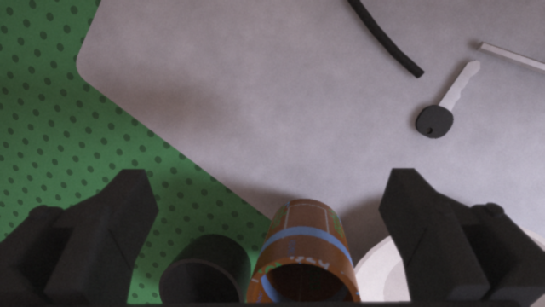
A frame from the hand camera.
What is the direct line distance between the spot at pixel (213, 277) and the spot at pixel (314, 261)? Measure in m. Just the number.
0.124
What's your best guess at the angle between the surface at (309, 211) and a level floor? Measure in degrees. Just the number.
88
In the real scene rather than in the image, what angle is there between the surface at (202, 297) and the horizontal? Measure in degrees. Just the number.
83
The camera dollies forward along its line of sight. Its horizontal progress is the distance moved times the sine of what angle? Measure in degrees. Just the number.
17
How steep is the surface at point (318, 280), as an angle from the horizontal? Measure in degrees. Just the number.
88
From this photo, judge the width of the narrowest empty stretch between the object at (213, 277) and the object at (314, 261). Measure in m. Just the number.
0.021
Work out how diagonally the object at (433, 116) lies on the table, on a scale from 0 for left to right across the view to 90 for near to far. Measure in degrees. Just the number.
63
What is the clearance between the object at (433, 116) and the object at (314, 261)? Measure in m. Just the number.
0.074
